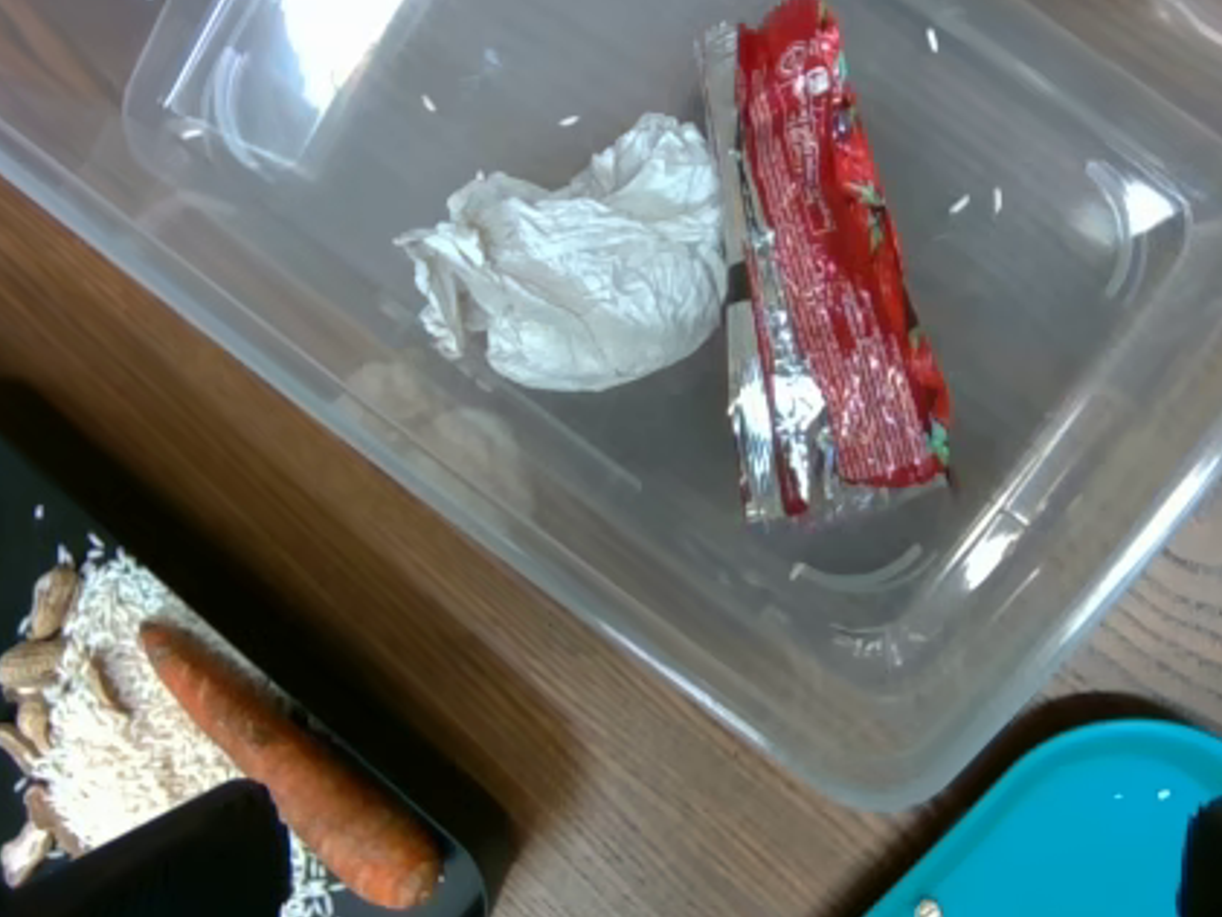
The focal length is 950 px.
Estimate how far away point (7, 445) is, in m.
0.296
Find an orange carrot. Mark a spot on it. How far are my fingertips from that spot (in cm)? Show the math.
Where the fingertips would meet: at (726, 835), depth ≈ 9.5 cm
Orange carrot: at (370, 843), depth ≈ 28.9 cm
Forward = object depth - fingertip depth = 28.9 - 9.5 = 19.4 cm
Right of the fingertips ≈ -11.2 cm
Down from the fingertips ≈ 7.1 cm
Distance = sqrt(forward^2 + right^2 + down^2) = sqrt(19.4^2 + (-11.2)^2 + 7.1^2) = 23.5 cm
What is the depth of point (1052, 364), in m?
0.280
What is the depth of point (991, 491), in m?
0.284
